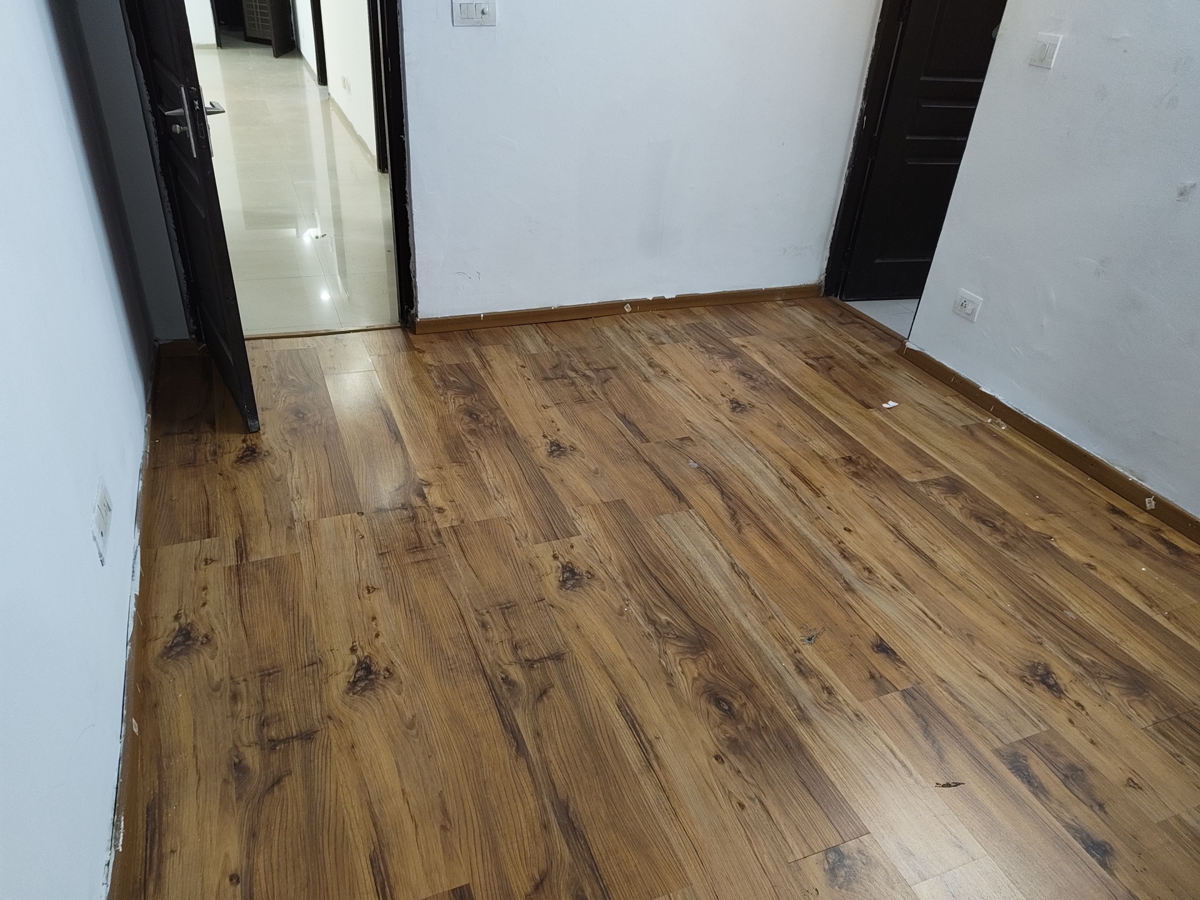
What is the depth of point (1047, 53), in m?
2.68
